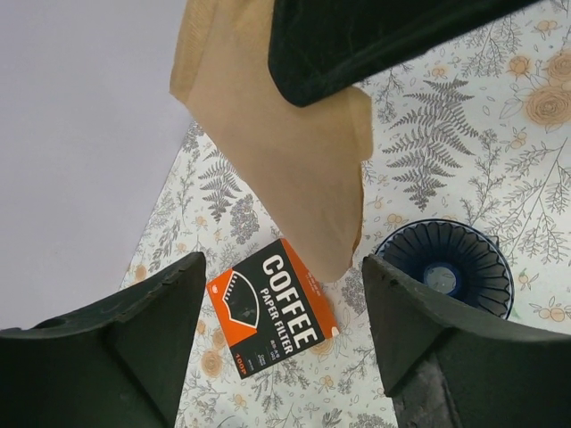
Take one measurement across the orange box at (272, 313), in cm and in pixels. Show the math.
True span ≈ 12.7 cm
Opposite edges: (246, 258), (292, 355)
Span in the image = √((292 - 246)² + (355 - 258)²) = 107 px
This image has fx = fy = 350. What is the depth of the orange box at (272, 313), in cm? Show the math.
Distance from the camera = focal length × true span / span in the image = 350 × 12.7 / 107 = 41.5 cm
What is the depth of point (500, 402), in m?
0.058
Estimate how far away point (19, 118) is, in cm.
40.4
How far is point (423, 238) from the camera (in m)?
0.270
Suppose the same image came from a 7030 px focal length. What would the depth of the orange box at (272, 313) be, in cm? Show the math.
Distance from the camera = focal length × true span / span in the image = 7030 × 12.7 / 107 = 834.4 cm
